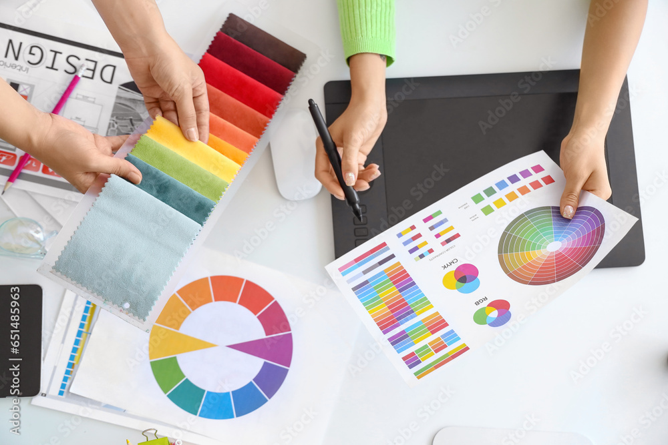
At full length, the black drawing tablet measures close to 357 mm.
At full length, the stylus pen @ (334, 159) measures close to 145 mm.
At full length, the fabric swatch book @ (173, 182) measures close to 342 mm.
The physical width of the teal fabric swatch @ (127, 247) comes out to 110 mm.
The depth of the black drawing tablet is 678 mm.
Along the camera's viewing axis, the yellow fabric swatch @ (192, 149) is 636 mm out.
